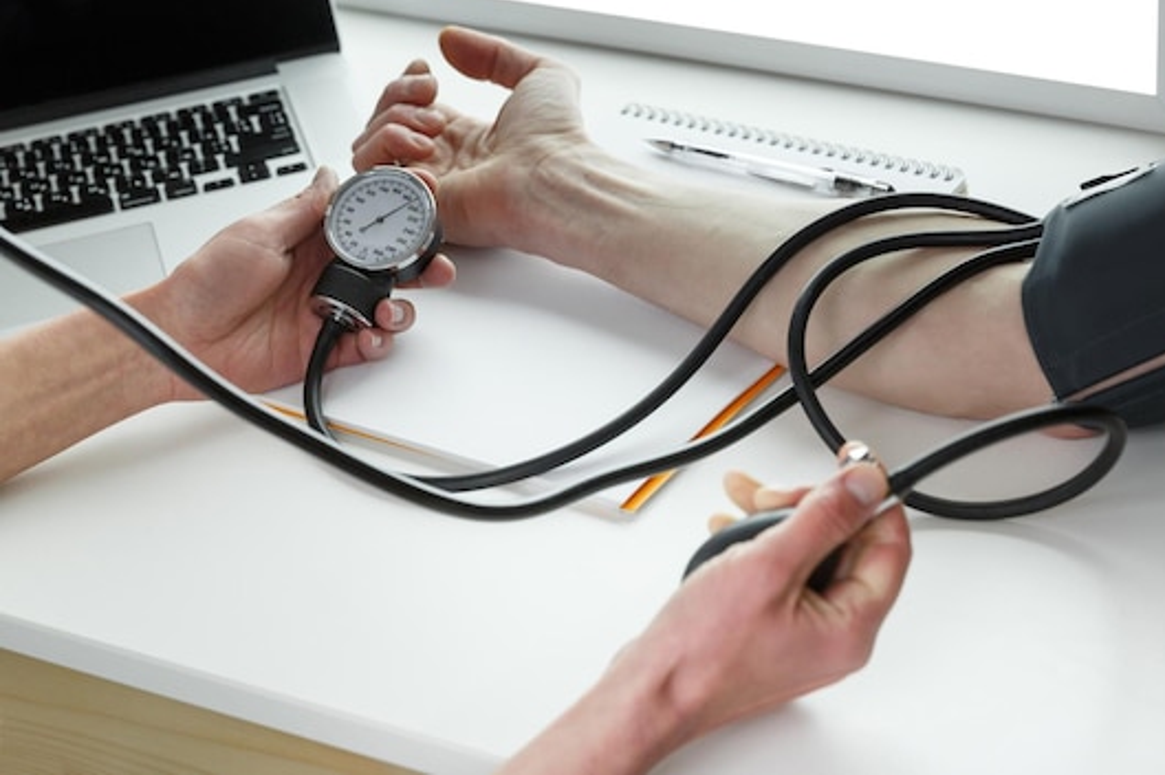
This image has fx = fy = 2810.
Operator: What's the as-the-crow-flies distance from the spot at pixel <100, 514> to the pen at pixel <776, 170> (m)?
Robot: 0.401 m
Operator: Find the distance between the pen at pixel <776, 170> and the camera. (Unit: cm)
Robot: 147.6 cm, roughly.
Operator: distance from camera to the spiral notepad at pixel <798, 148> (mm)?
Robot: Maybe 1495 mm.
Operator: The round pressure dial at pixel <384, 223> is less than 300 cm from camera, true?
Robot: Yes
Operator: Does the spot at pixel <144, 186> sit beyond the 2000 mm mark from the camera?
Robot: No
